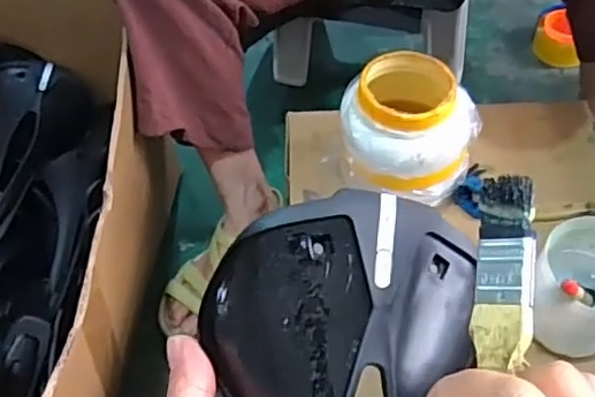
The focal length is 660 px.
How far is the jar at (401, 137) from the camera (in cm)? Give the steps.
Edge pixels: (411, 50), (411, 199)
Physical size: about 14.9 cm
Size in pixels = 199 - 50 = 149 px
Depth = focal length * physical size / size in pixels = 660 * 14.9 / 149 = 66.0 cm
